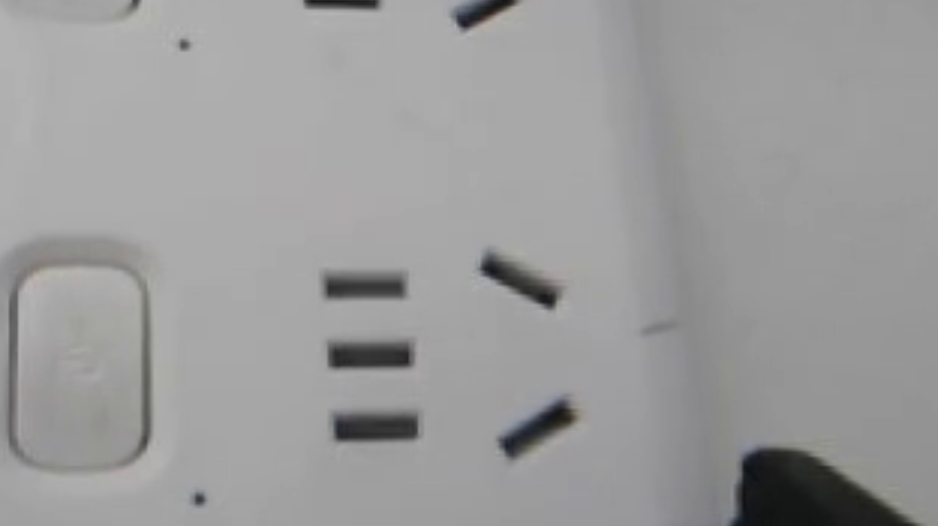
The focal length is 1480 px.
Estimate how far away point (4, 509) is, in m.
0.114
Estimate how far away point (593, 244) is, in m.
0.129
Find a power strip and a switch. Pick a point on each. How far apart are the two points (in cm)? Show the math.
Power strip: at (293, 443), depth ≈ 11.8 cm
Switch: at (79, 398), depth ≈ 11.8 cm
Offset in the image plane ≈ 1.7 cm
Depth offset = 11.8 - 11.8 = 0.0 cm
Straight-line distance = √(offset in the image plane² + depth offset²) = √(1.7² + 0.0²) = 1.7 cm
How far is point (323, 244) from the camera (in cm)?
12.4
